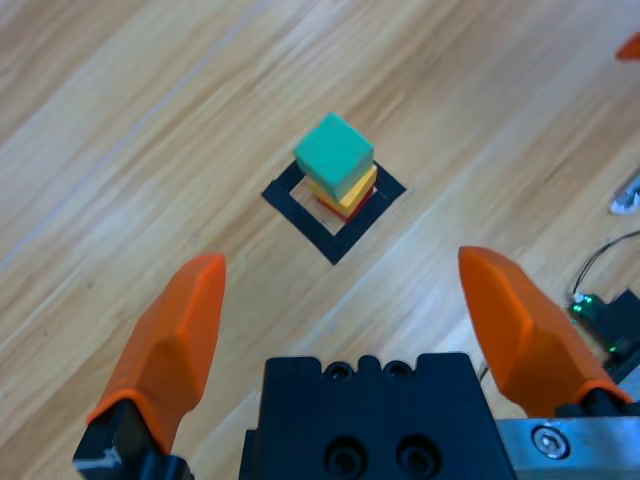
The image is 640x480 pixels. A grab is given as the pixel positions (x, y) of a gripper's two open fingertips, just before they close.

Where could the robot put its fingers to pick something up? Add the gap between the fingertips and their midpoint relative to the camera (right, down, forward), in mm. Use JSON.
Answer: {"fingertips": [[309, 205], [365, 127]], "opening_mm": 73, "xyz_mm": [14, -58, 298]}

